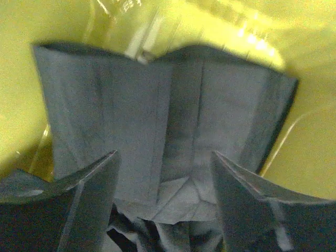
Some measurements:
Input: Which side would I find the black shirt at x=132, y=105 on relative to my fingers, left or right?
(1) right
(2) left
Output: (2) left
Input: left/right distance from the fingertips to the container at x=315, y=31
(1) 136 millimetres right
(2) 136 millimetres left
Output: (1) 136 millimetres right
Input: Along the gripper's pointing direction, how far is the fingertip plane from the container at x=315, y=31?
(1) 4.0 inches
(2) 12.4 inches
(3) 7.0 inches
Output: (1) 4.0 inches
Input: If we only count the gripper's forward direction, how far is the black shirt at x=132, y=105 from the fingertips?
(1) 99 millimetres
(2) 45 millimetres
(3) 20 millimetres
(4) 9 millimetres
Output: (2) 45 millimetres
